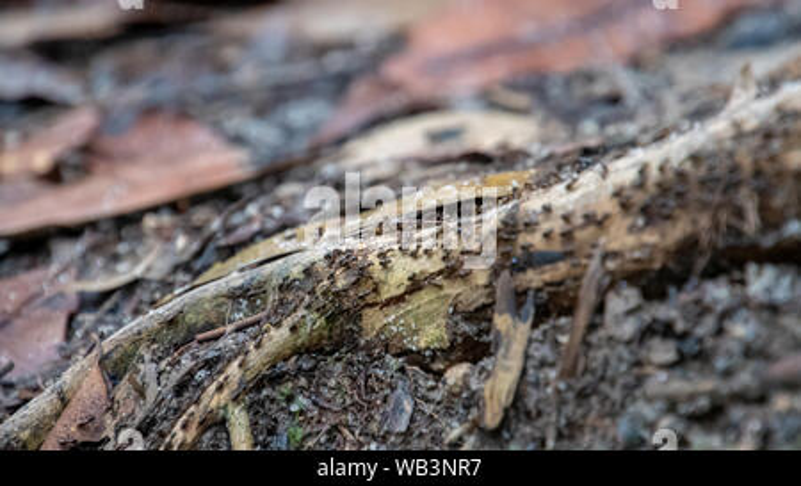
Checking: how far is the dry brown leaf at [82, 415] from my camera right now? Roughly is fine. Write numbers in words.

thirty-three centimetres

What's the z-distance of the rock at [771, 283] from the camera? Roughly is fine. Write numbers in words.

thirty-one centimetres

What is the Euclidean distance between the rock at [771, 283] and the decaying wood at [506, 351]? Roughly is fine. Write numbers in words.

eight centimetres

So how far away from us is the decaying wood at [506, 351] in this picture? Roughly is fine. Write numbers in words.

thirty-three centimetres

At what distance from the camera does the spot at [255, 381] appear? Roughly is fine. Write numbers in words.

thirty-three centimetres

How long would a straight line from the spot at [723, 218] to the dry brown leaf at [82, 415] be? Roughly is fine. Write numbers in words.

twenty-two centimetres

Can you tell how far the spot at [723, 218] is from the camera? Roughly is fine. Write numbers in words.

thirty-two centimetres

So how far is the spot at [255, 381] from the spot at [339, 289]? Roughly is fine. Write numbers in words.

four centimetres

